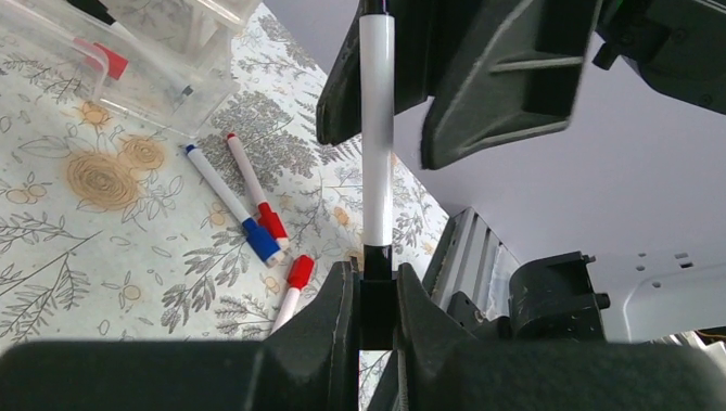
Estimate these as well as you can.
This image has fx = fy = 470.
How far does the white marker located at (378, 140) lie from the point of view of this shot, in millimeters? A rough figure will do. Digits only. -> 138
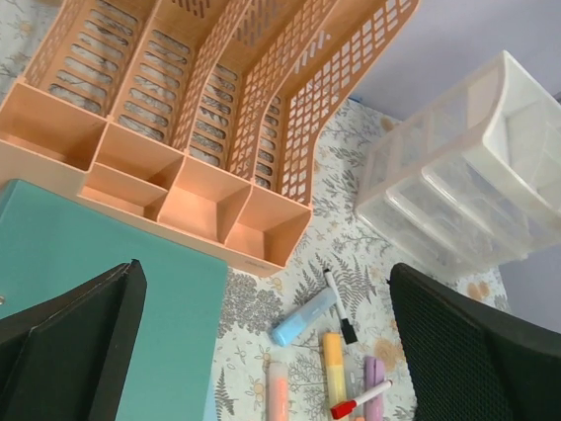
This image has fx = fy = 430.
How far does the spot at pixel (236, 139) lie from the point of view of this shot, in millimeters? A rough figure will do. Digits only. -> 573
